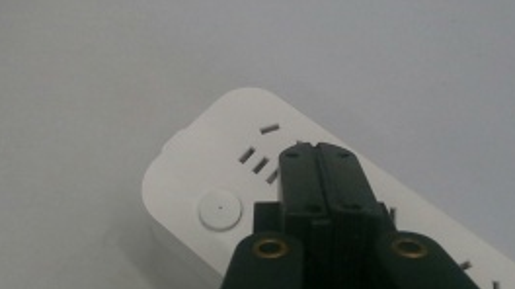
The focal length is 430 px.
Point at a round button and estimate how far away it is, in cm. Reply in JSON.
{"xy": [221, 209], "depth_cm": 14.6}
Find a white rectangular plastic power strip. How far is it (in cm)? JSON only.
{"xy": [246, 182], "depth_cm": 15.3}
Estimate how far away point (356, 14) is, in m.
0.240
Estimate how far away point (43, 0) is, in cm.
22.0
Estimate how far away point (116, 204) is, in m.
0.175
